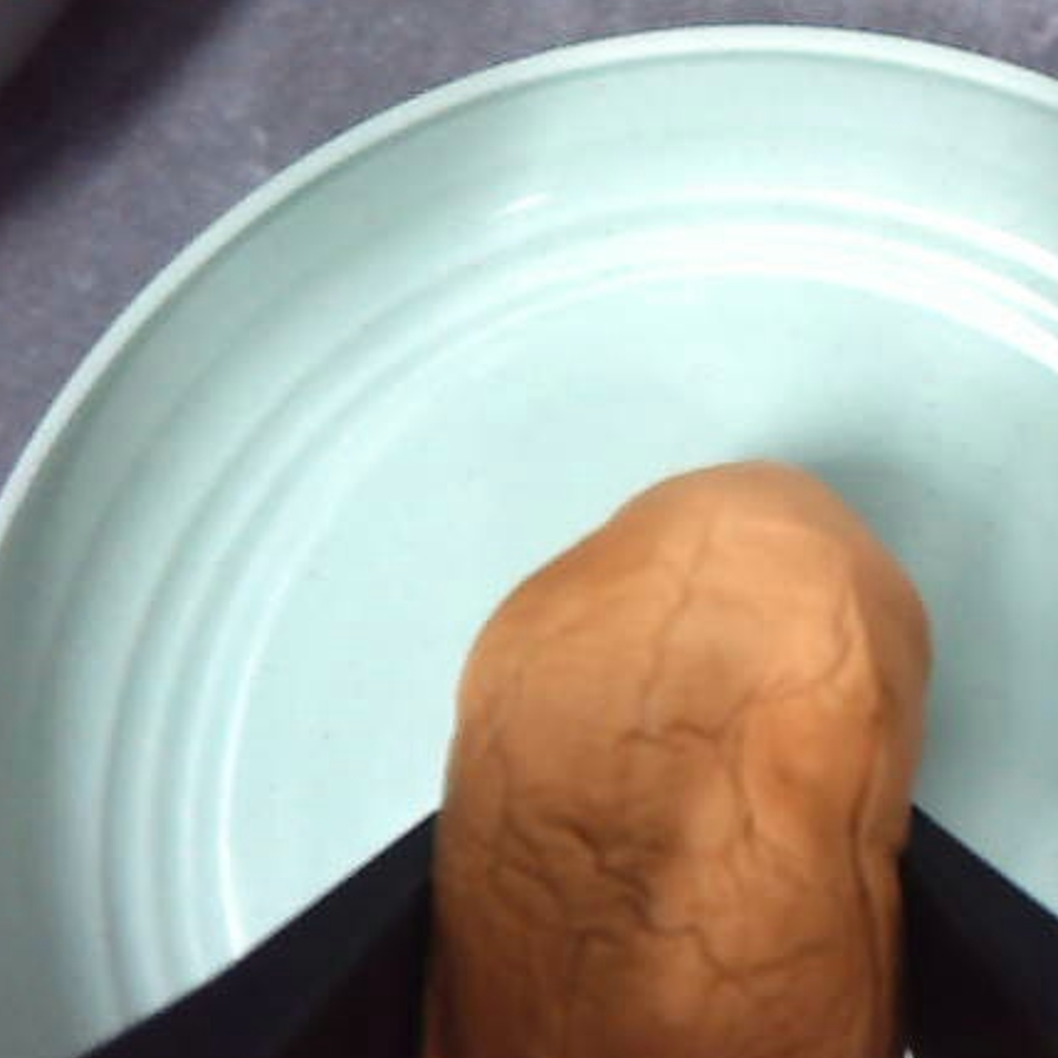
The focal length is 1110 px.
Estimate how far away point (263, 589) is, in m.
0.162
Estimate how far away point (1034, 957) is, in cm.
9.1
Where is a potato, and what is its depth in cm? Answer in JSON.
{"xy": [676, 821], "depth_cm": 9.8}
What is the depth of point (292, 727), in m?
0.160
